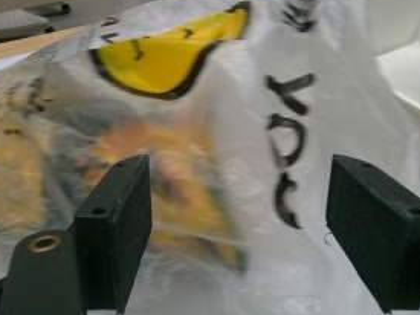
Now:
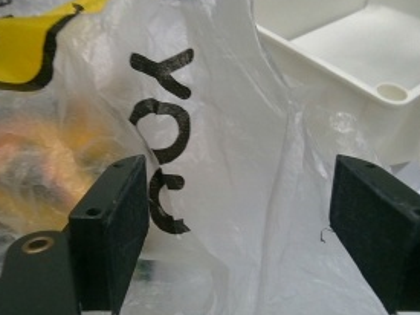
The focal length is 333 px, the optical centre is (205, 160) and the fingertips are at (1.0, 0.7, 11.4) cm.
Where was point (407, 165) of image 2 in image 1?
out of view
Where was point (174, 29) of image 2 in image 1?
[298, 57]
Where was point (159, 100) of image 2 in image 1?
[282, 115]
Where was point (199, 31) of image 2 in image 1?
[324, 60]
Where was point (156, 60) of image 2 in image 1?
[281, 81]
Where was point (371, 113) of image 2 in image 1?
out of view
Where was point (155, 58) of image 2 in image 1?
[280, 80]
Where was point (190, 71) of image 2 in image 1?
[310, 92]
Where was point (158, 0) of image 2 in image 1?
[288, 33]
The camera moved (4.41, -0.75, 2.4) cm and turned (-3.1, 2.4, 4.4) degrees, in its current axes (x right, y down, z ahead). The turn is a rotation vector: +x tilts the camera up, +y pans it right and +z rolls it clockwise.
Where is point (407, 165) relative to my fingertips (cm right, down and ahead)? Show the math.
In image 1: out of view, so can't triangulate
Estimated depth ≈ 21.4 cm
Right of the camera = (x - centre x) · depth / focal length = (407 - 205) · 21.4 / 333 = 13.0 cm
Down from the camera = (y - centre y) · depth / focal length = (165 - 160) · 21.4 / 333 = 0.3 cm
Offset = (right, down, depth) - fingertips = (13.0, 0.3, 21.4) - (1.0, 0.7, 11.4) = (12.0, -0.4, 10.0) cm
Is that point where the fingertips would close? no
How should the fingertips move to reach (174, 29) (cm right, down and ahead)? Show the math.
In image 1: (298, 57)
Lens distortion: small
Corrected for the turn = (298, 57) rotated by (3.1, -2.4, -4.4) degrees = (276, 32)
Shift in x = 276 - 174 = 102 px
Pixels from centre = 276 - 205 = 71 px
Depth = (focal length · move right - pixels from centre · move ahead) / shift = (333 · 4.41 - 71 · 2.4) / 102 = (1468.53 - 170.4) / 102 = 1298.13 / 102 = 12.7 cm
Right of the camera = (x - centre x) · depth / focal length = (174 - 205) · 12.7 / 333 = -1.2 cm
Down from the camera = (y - centre y) · depth / focal length = (29 - 160) · 12.7 / 333 = -5.0 cm
Offset = (right, down, depth) - fingertips = (-1.2, -5.0, 12.7) - (1.0, 0.7, 11.4) = (-2.2, -5.7, 1.3) cm
Is that point where the fingertips would close? no
